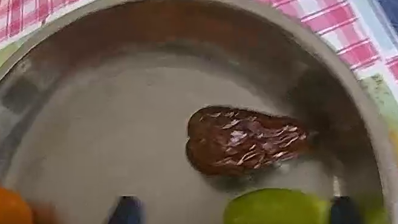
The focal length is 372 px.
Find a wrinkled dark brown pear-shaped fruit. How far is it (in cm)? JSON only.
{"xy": [243, 141], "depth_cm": 15.9}
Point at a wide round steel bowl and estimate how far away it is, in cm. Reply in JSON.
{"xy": [41, 81], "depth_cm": 19.9}
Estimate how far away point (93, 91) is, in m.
0.207
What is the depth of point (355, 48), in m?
0.198
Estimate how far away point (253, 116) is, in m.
0.164
